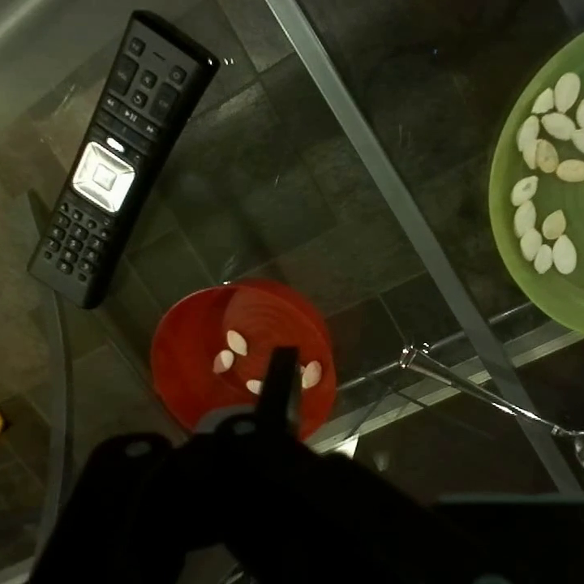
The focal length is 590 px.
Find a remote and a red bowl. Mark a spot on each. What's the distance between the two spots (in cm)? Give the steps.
Remote: pixel (165, 67), depth ~ 33.3 cm
Red bowl: pixel (255, 307), depth ~ 39.9 cm
Offset across the image ~ 14.1 cm
Depth offset = 39.9 - 33.3 = 6.6 cm
Straight-line distance = sqrt(offset across the image**2 + depth offset**2) = sqrt(14.1**2 + 6.6**2) = 15.6 cm
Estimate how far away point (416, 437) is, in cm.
44.3
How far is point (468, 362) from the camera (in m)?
0.41
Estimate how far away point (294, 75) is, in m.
0.36
